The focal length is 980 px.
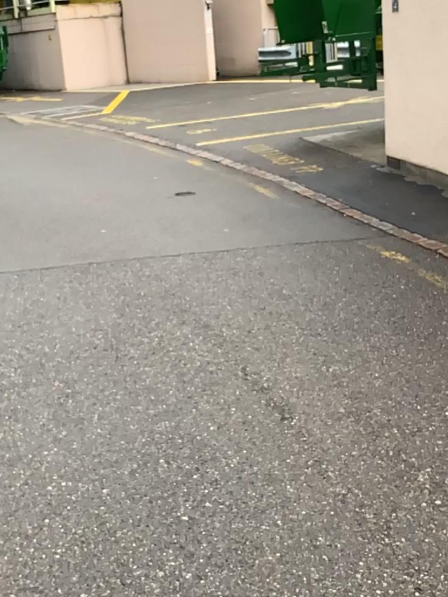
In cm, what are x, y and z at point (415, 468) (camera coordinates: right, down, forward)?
(64, 57, 335)

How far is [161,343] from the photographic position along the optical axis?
4605 mm

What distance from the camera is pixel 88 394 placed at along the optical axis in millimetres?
4052

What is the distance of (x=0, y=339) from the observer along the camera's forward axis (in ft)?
15.5

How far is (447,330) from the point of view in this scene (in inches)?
185

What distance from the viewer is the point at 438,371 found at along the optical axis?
4201 millimetres

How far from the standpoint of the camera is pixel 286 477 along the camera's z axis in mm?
3312

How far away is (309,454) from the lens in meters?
3.47

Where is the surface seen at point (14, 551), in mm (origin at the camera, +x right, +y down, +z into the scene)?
(-619, 747, 2897)

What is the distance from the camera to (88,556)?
287cm

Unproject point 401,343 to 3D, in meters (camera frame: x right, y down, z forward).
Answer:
(0.81, 0.21, 4.53)

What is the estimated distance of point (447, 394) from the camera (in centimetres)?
396
